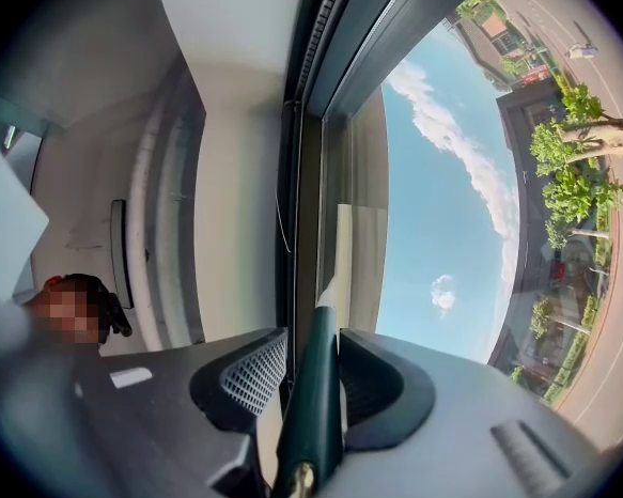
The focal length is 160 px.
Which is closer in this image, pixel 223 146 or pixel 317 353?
pixel 317 353

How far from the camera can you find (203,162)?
0.40 metres

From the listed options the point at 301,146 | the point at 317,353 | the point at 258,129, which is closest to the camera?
the point at 317,353

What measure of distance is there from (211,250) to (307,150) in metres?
0.37

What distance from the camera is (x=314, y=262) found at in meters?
0.39

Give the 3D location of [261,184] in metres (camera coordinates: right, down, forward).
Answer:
(-0.145, -0.186, 0.442)

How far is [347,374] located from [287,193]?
0.34 metres

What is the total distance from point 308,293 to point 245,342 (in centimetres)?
31.8

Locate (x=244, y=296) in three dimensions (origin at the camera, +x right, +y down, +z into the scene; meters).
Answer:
(-0.202, 0.142, 0.457)

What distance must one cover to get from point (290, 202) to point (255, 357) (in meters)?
0.31

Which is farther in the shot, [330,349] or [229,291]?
[229,291]

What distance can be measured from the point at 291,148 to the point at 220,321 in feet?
1.73

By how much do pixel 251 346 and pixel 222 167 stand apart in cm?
50.0

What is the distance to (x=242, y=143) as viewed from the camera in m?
0.42

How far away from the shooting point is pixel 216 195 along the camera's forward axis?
417mm

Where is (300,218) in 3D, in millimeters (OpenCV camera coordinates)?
(-23, -66, 347)

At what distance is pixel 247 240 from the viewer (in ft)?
1.47

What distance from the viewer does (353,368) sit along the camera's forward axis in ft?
0.24

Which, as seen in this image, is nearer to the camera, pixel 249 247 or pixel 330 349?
pixel 330 349

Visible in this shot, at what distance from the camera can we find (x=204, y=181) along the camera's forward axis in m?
0.41

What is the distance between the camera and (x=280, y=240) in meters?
0.36

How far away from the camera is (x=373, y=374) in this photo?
60mm

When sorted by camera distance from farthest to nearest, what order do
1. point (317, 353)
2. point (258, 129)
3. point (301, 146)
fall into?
point (258, 129) > point (301, 146) > point (317, 353)
